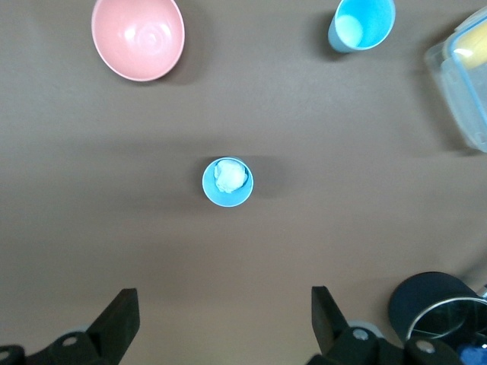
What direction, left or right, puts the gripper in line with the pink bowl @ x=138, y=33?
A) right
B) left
B
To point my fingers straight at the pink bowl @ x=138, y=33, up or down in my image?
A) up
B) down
A
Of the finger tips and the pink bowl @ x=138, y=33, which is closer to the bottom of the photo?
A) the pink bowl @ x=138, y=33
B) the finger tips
B
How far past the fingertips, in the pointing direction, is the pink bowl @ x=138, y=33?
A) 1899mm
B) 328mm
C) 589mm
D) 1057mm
B
